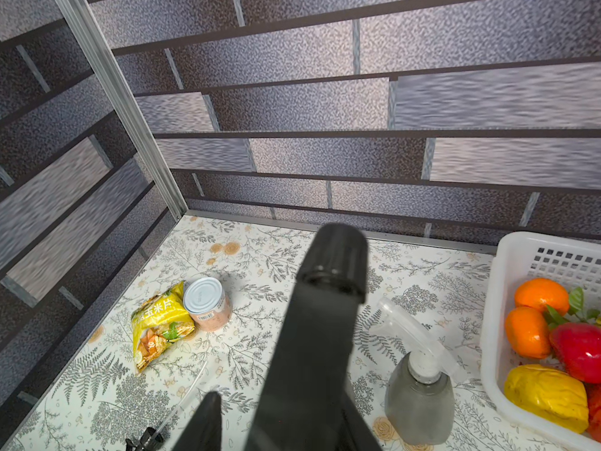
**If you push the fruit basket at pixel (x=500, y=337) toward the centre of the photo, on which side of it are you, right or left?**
Right.

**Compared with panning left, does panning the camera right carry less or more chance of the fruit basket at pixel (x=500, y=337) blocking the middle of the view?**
More.

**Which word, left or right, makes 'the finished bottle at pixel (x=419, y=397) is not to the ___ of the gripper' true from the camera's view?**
Left.

